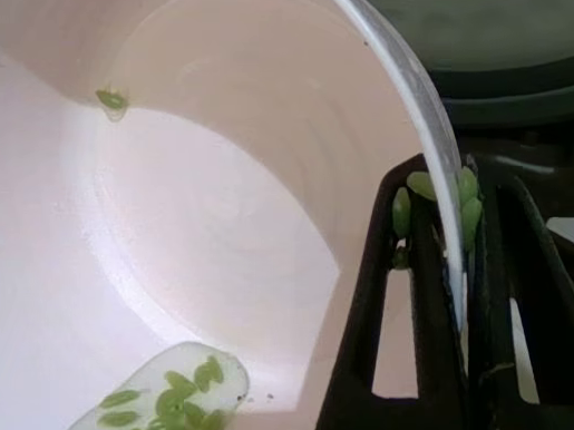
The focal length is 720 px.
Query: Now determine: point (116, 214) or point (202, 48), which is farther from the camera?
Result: point (116, 214)
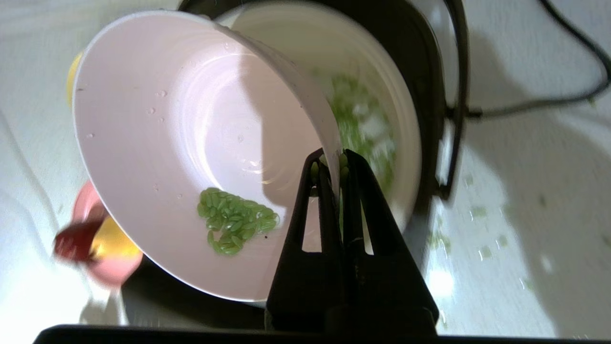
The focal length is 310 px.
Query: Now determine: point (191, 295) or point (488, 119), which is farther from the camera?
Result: point (488, 119)
